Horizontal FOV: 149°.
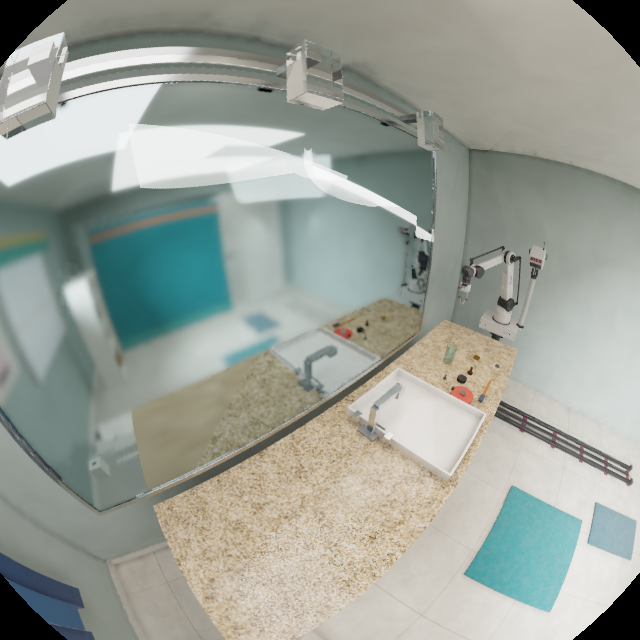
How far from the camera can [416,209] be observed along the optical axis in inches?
45.51

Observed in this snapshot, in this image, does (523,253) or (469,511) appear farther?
(523,253)

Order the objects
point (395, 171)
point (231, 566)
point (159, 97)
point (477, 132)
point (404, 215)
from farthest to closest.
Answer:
point (477, 132) → point (404, 215) → point (395, 171) → point (231, 566) → point (159, 97)

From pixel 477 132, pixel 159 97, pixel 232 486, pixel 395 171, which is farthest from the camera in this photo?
pixel 477 132

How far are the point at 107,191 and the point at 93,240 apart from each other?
4.53 inches

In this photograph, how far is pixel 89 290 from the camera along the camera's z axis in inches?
15.45

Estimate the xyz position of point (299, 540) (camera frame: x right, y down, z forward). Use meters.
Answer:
(-0.075, 0.802, 0.637)

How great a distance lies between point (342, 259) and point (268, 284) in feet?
1.07

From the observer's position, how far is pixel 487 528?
3.471 ft

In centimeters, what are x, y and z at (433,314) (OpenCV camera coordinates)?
(122.0, -5.9, 245.1)

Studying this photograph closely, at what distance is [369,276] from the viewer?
3.496 ft

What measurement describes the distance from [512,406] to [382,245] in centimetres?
250.8

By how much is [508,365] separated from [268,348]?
1.70m

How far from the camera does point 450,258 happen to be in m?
2.33

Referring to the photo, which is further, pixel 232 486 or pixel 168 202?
pixel 232 486

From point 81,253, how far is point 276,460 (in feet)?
3.45

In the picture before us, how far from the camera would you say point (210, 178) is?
0.51 meters

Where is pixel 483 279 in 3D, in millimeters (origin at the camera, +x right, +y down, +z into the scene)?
(1979, -490, 2492)

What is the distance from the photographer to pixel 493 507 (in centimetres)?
119.8

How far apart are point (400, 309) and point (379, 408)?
0.61m

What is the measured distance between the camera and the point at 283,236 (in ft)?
2.35

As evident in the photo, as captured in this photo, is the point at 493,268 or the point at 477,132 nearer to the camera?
the point at 477,132

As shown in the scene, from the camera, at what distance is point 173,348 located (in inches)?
23.42
